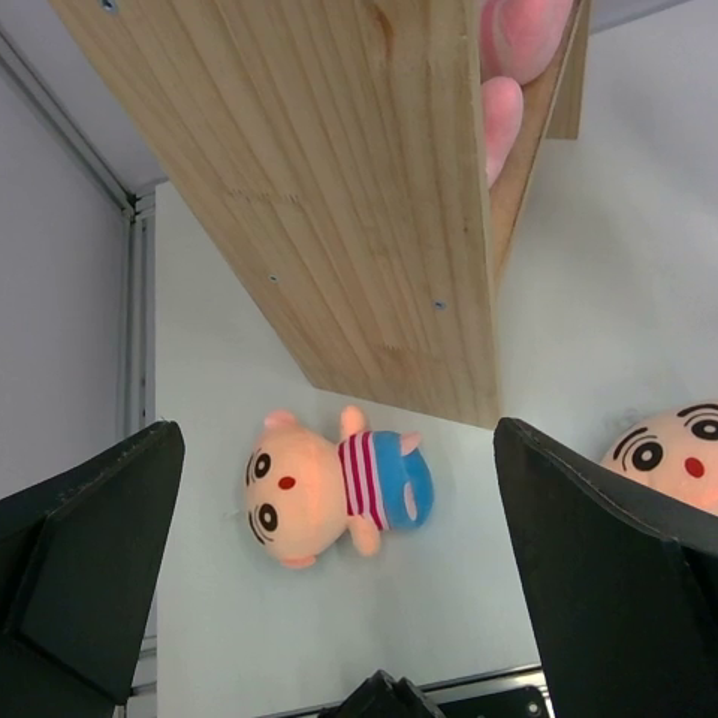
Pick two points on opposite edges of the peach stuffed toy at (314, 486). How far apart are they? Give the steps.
Real size ≈ 15.8 cm
Edges: (246, 491), (430, 480)
Size in the image = √((430 − 246)² + (491 − 480)²) = 184 px
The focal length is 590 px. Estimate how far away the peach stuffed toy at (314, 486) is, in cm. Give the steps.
Distance from the camera = focal length × real size ÷ size in the image = 590 × 15.8 ÷ 184 = 50.7 cm
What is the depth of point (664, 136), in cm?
66.0
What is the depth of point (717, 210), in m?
0.598
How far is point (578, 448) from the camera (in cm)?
52.4
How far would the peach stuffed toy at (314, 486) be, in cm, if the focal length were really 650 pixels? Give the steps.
Distance from the camera = focal length × real size ÷ size in the image = 650 × 15.8 ÷ 184 = 55.8 cm
